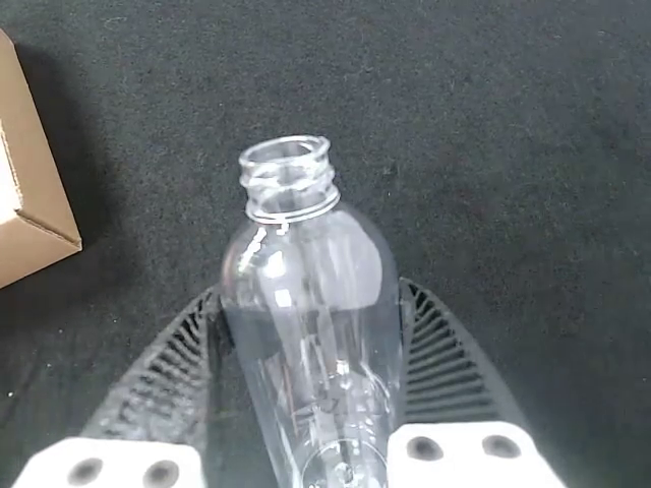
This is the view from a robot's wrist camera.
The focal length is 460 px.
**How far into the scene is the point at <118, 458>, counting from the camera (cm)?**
7.7

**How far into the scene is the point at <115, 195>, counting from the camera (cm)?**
25.0

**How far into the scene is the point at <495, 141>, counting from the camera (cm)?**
23.9

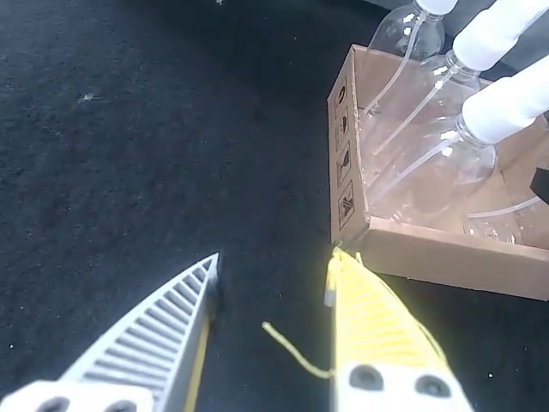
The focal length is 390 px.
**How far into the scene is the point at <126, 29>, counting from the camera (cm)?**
31.0

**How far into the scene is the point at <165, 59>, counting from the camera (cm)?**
30.2

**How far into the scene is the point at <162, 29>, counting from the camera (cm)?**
32.1

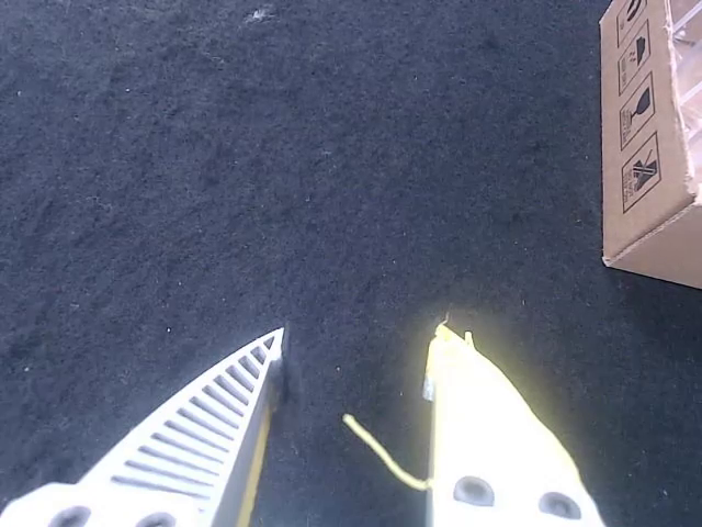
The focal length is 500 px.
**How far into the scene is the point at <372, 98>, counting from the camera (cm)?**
22.9

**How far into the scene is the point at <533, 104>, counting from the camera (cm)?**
23.5

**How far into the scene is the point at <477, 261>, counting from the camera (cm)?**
19.7

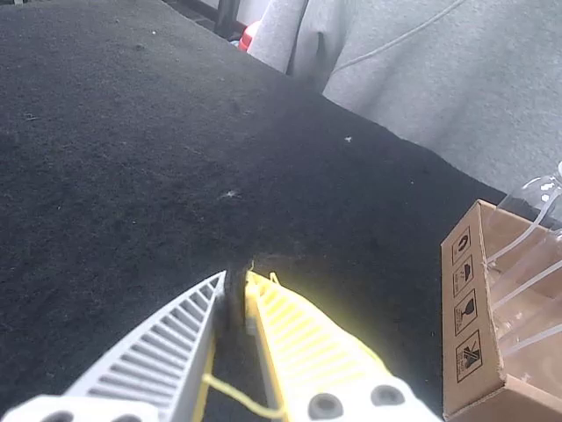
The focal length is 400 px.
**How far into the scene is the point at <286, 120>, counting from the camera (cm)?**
37.5

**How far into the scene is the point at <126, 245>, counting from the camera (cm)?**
23.0

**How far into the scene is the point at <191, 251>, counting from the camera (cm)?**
24.2

